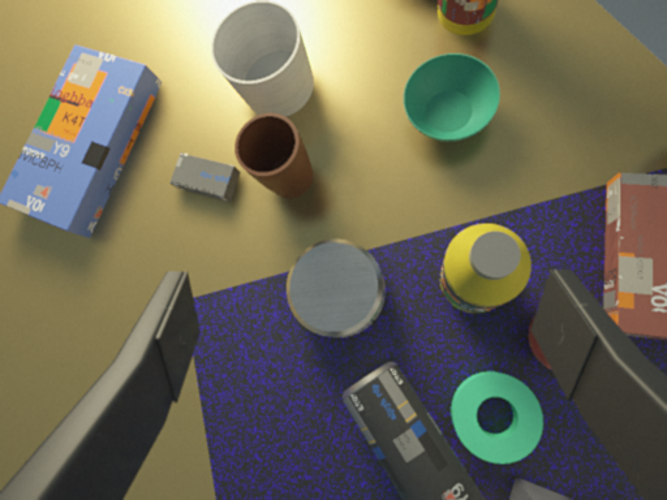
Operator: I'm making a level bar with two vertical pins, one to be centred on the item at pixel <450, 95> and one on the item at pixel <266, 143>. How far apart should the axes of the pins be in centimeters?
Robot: 16.4 centimeters
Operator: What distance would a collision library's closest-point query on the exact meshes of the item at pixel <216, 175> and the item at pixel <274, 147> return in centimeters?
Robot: 2.9 centimeters
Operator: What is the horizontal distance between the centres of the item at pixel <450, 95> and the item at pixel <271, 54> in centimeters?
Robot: 17.9 centimeters
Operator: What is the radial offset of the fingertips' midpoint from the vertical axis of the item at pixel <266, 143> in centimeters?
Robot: 18.8 centimeters
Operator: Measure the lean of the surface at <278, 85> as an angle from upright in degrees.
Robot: 2 degrees
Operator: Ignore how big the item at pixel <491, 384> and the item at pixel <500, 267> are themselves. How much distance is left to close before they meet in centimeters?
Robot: 5.0 centimeters
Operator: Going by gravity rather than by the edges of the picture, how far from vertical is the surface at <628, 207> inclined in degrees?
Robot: 90 degrees
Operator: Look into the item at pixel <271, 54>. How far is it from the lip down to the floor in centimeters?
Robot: 6.9 centimeters
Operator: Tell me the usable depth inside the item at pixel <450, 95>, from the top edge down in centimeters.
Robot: 2.9 centimeters
